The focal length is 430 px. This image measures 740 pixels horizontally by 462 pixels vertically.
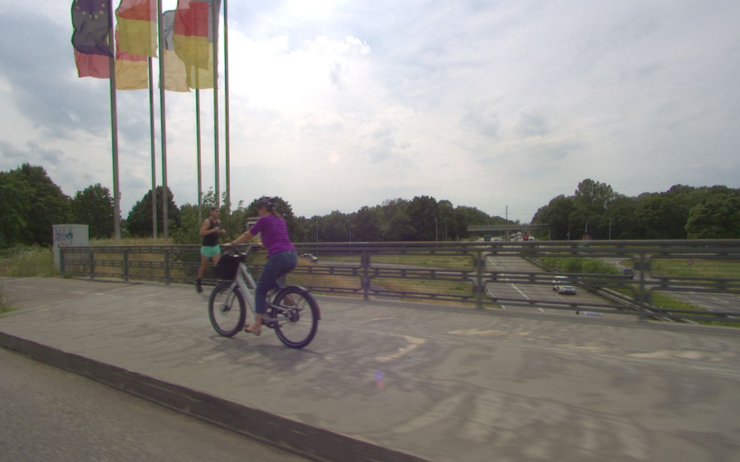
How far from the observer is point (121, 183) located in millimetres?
27913

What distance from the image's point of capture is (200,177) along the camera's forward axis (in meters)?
35.2

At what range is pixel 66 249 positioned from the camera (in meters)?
14.9

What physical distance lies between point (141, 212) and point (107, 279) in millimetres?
72205

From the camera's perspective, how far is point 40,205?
5959cm

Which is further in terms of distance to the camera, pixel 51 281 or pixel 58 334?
pixel 51 281

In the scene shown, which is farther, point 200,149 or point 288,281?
point 200,149

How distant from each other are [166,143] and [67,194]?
5087 centimetres

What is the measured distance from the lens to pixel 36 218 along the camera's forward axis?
59969 millimetres

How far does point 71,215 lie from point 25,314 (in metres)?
70.2

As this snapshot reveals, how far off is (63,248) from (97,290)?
6.05 m

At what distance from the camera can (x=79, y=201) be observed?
7028cm

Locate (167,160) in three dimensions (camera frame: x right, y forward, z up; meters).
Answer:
(-13.39, 27.39, 4.44)

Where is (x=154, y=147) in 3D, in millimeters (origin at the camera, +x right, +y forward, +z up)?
(-17670, 33975, 6455)

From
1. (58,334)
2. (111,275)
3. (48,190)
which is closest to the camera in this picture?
(58,334)

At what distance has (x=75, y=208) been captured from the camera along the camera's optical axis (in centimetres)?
7094

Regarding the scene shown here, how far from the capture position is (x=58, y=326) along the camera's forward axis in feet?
21.3

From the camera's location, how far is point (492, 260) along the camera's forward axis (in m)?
6.86

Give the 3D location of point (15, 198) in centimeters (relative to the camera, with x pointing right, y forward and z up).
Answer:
(-4727, 5452, 412)

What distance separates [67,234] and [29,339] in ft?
49.5

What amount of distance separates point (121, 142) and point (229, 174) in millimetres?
7830

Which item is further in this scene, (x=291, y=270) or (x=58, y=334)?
(x=58, y=334)

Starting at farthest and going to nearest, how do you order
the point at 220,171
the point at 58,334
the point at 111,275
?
the point at 220,171, the point at 111,275, the point at 58,334
